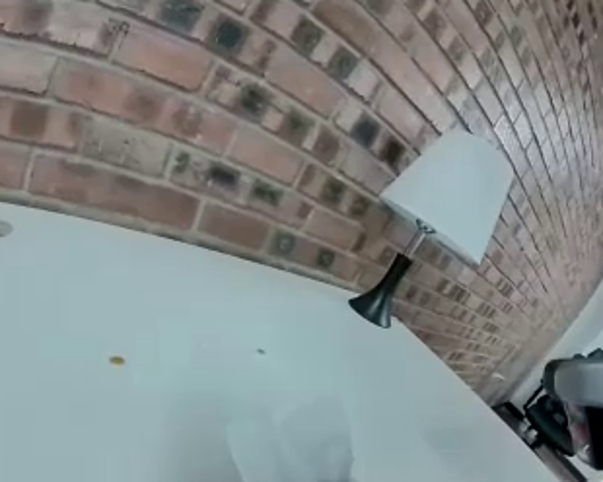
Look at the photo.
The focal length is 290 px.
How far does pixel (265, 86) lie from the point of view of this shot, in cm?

43.2

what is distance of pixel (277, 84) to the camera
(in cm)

43.8

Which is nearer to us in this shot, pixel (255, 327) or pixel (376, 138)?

pixel (255, 327)

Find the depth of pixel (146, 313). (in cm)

25.0

